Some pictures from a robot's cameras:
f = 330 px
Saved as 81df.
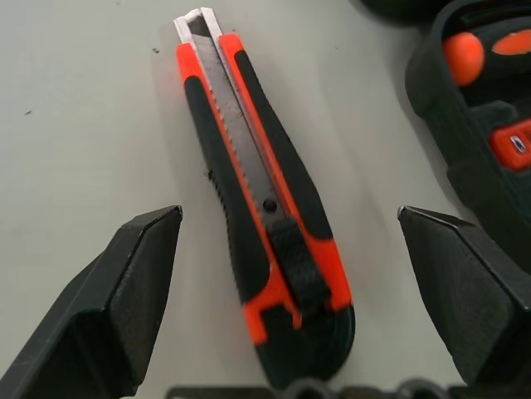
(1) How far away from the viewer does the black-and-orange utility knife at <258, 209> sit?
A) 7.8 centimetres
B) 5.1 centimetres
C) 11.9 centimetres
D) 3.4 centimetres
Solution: C
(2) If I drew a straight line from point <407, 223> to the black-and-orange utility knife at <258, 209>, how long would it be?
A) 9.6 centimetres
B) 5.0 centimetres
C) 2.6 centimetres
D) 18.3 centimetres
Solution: B
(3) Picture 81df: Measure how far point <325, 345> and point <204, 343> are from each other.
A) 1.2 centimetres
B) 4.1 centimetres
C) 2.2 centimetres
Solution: B
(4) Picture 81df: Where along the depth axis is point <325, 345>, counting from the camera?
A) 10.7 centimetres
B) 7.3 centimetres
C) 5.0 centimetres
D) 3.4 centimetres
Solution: A
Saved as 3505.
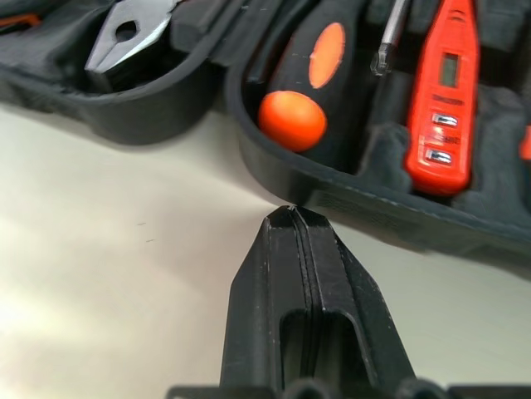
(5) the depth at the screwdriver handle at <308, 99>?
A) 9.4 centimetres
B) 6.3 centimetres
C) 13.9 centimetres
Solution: A
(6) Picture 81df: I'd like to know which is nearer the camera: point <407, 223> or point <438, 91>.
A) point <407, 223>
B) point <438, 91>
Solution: A
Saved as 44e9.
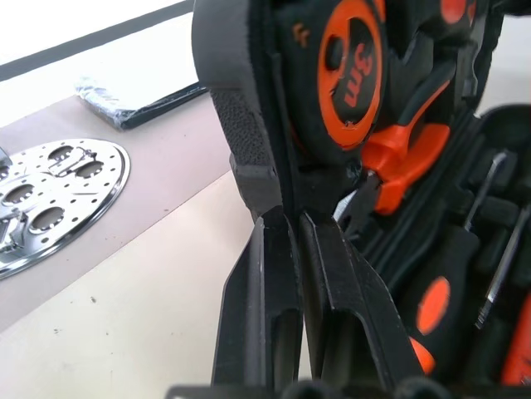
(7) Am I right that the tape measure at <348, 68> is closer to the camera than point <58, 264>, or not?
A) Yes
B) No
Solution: A
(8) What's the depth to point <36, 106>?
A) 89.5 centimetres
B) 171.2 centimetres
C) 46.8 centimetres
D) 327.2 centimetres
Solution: C
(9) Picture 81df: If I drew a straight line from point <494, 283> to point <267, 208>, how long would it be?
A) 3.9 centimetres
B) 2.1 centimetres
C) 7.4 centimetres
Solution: C
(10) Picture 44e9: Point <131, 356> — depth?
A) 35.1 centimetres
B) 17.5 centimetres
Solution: B
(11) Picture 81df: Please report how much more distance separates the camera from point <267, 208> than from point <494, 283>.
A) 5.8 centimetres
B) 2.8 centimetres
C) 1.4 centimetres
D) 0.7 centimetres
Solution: A
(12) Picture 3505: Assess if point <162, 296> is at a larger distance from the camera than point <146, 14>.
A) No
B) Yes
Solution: A
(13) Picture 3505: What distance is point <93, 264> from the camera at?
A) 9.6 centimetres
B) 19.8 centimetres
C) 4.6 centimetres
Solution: A
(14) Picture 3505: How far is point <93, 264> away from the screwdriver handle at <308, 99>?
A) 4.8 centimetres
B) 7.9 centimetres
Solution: B
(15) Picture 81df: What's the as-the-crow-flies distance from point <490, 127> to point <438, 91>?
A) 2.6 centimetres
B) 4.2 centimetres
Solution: A
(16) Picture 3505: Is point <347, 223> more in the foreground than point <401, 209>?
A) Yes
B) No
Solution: B
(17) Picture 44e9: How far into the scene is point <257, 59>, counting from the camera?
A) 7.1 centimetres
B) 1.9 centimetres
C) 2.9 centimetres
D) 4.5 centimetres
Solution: A
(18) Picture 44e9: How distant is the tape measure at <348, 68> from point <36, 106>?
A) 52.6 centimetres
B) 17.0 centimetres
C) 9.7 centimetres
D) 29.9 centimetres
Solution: A
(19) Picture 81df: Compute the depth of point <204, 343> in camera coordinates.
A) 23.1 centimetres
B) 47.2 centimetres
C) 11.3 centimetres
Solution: C
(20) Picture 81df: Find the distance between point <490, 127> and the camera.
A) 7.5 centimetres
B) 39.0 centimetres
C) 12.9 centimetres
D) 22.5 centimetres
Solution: C
